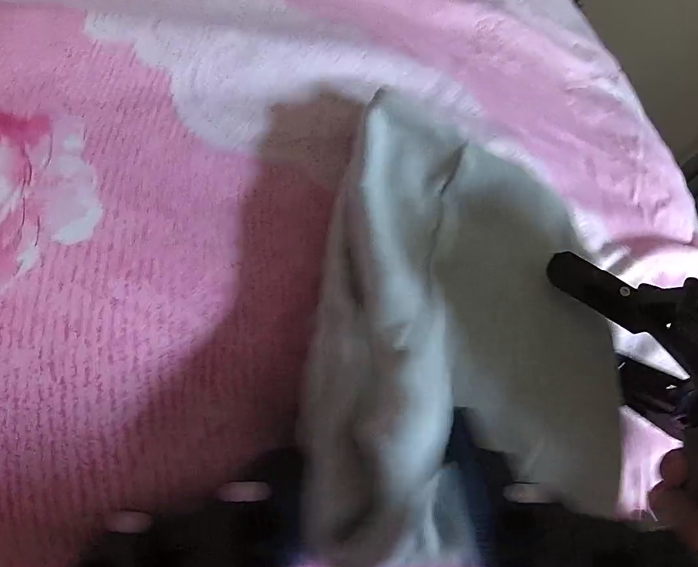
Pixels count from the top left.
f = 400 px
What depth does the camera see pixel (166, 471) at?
around 7.7 centimetres
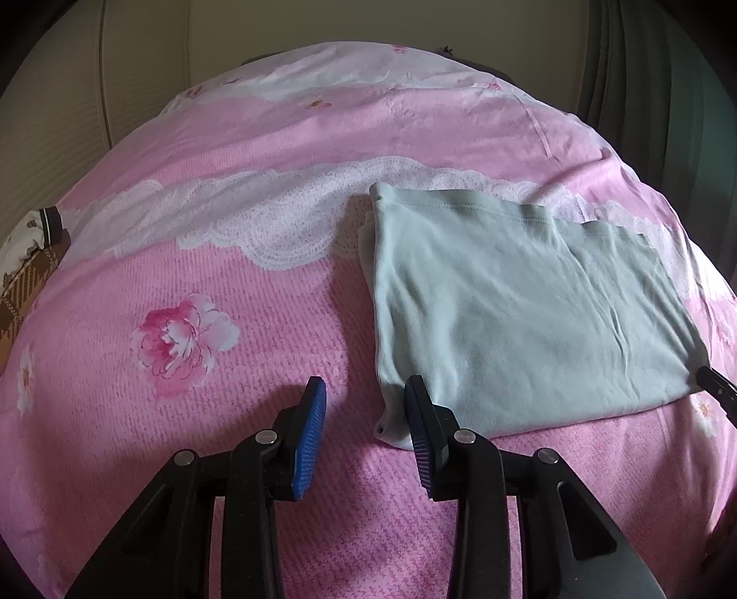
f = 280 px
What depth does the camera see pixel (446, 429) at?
around 8.1 centimetres
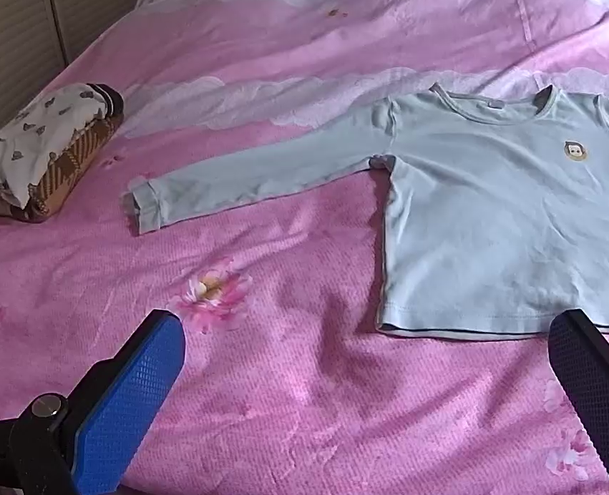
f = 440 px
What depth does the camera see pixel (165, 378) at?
around 10.8 centimetres
